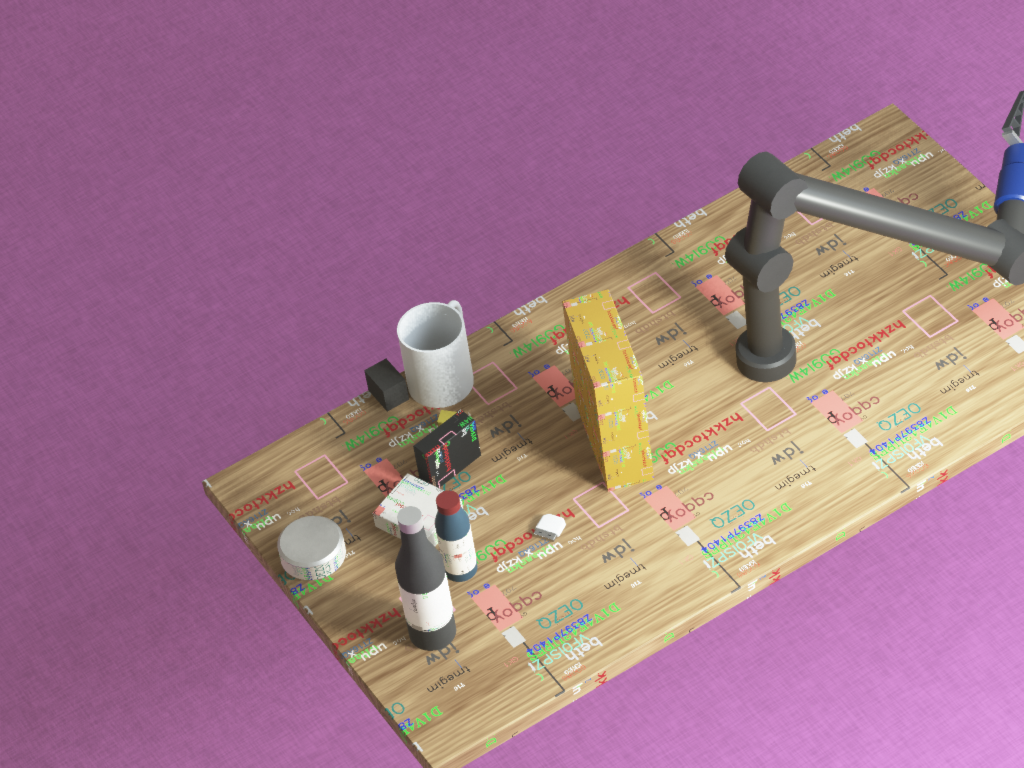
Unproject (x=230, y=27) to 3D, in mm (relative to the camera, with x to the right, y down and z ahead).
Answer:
(-520, -658, 6324)

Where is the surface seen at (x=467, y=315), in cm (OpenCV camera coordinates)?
(-7.5, -11.6, 577.9)

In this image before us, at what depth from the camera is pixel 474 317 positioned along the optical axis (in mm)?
5774

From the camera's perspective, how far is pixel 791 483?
4.41 m

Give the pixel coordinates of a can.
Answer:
(311, 548)

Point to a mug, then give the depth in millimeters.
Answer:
[436,354], 4480 millimeters

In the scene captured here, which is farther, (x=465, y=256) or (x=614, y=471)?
(x=465, y=256)

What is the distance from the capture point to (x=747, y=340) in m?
4.53

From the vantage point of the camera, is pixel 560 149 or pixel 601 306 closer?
pixel 601 306

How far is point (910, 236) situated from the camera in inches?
172.32

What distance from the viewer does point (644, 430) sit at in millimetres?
4361

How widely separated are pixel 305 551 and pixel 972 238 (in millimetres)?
945

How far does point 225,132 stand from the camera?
241.68 inches

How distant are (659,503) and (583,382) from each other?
0.19m

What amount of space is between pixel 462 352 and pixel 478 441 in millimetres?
125

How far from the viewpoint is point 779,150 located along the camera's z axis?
5961mm

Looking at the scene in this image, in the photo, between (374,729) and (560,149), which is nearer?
(374,729)

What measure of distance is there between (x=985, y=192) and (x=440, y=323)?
785 mm

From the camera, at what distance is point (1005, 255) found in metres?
4.41
